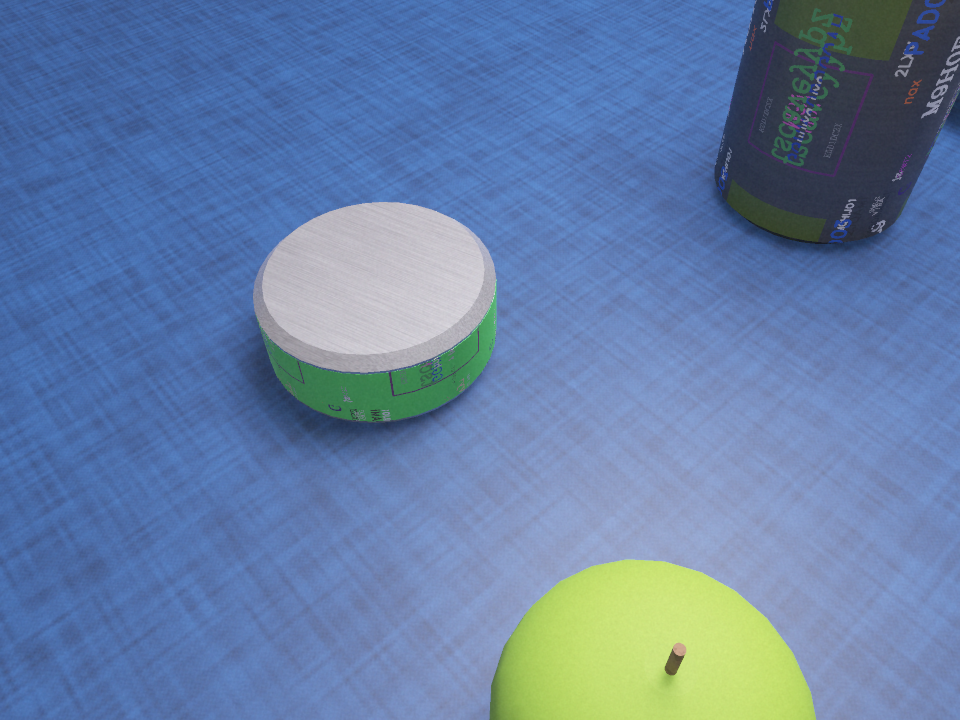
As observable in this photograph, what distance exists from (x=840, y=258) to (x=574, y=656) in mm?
236

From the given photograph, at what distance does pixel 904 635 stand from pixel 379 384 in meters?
0.17

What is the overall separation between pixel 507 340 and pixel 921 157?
17.4 cm

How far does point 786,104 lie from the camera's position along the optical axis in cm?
29.9

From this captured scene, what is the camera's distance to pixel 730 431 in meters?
0.28

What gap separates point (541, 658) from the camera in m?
0.17

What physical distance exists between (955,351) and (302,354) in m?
0.24

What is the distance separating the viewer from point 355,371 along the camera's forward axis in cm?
25.7

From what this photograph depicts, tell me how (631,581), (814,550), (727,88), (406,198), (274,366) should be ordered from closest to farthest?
(631,581), (814,550), (274,366), (406,198), (727,88)

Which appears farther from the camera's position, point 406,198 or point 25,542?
point 406,198

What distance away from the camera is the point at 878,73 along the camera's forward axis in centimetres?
27.5

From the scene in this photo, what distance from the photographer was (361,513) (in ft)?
0.85

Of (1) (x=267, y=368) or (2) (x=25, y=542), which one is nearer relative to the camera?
(2) (x=25, y=542)

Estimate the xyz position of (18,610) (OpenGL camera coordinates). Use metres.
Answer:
(-0.136, -0.074, -0.239)

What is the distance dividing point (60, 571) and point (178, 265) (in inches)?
5.41

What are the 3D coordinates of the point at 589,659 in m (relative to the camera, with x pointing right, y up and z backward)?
(0.022, -0.060, -0.163)

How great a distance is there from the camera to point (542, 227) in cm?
34.9

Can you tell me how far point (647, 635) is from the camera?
16.4cm

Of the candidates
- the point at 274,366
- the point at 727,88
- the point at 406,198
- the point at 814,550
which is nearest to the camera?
the point at 814,550

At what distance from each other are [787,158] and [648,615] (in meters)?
0.21

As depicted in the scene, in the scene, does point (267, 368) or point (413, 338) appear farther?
point (267, 368)

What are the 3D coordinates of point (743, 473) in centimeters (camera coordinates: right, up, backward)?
(8.7, -3.7, -26.6)

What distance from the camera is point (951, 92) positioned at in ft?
0.95
